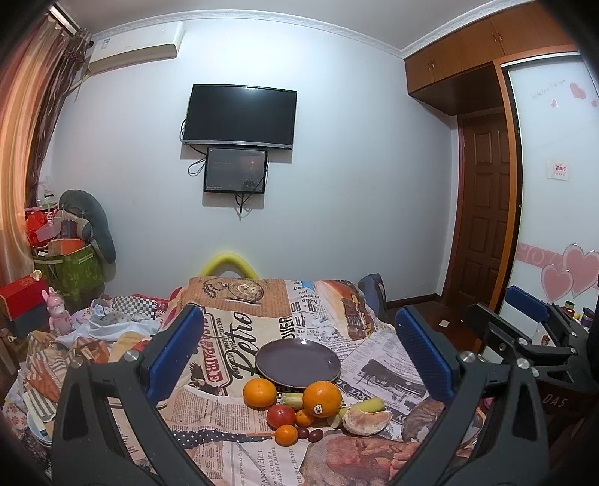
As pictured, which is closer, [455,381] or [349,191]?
[455,381]

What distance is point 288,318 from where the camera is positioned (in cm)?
69.4

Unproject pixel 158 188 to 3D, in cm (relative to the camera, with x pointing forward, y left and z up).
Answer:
(130.6, 95.0, 35.5)

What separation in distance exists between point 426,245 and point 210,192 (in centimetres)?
195.2

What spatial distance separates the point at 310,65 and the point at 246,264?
5.212 feet

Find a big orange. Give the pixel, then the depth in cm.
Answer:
(322, 398), 30.4 cm

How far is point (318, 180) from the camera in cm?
159.4

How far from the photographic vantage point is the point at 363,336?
24.31 inches

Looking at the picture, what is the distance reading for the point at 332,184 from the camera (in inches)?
64.15

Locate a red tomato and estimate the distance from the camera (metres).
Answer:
(281, 416), 0.297 metres

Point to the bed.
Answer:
[240,441]

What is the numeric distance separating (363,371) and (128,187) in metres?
1.681

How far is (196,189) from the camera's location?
4.537 feet

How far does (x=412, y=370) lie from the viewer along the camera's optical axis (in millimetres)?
452

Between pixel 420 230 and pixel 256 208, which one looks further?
pixel 420 230

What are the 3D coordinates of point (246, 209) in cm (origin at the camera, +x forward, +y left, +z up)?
(150.1, 36.3, 21.1)

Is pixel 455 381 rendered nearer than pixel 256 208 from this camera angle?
Yes

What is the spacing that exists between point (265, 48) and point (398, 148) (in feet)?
4.468

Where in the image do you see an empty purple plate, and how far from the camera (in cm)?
(298, 363), 49.0 cm

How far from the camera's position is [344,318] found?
69.6 cm

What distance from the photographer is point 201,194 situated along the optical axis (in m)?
1.400
